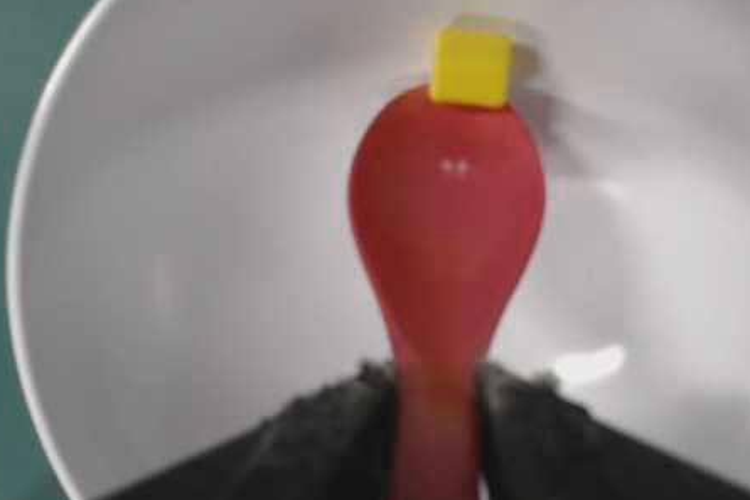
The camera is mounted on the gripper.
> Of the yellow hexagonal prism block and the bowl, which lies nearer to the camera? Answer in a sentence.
Between the yellow hexagonal prism block and the bowl, the one closer to the camera is the yellow hexagonal prism block.
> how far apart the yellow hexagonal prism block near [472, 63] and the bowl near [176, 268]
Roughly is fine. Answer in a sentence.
The vector from the yellow hexagonal prism block to the bowl has a length of 3 inches.
